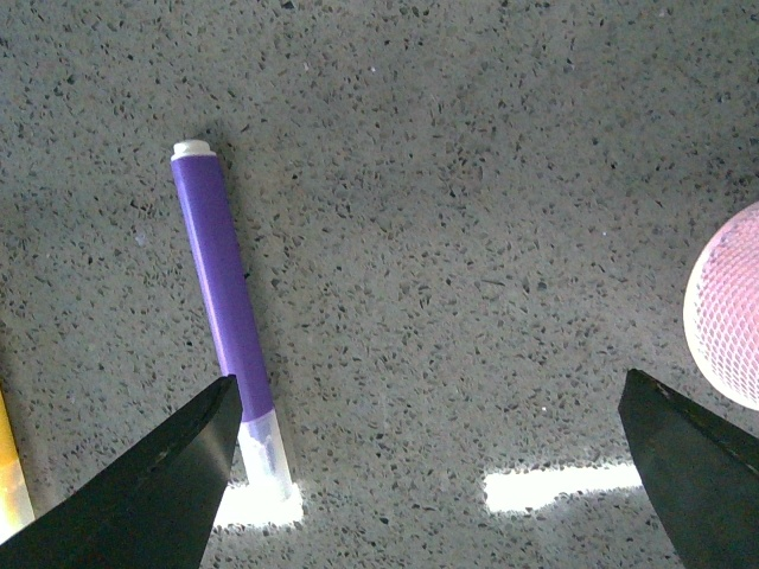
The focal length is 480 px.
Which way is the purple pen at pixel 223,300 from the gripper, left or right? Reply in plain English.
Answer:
To center on the purple pen at pixel 223,300, the arm must translate left.
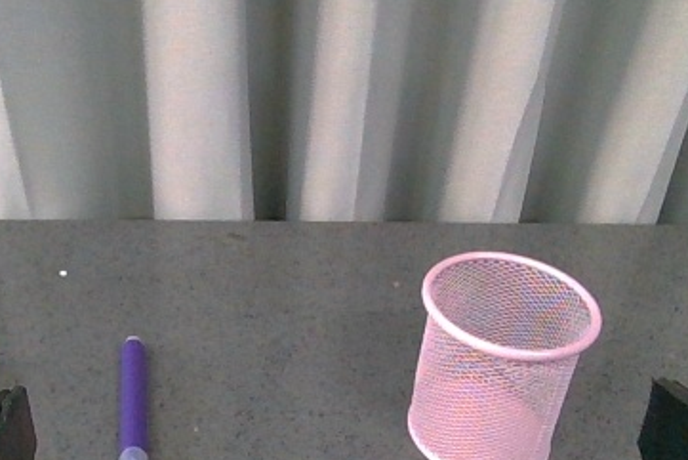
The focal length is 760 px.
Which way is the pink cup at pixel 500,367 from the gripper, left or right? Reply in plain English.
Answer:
To center on the pink cup at pixel 500,367, the arm must translate right.
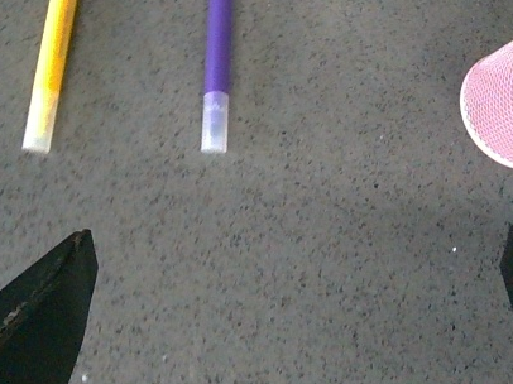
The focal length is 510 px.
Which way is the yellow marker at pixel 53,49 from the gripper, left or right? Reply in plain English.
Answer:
To center on the yellow marker at pixel 53,49, the arm must translate left.
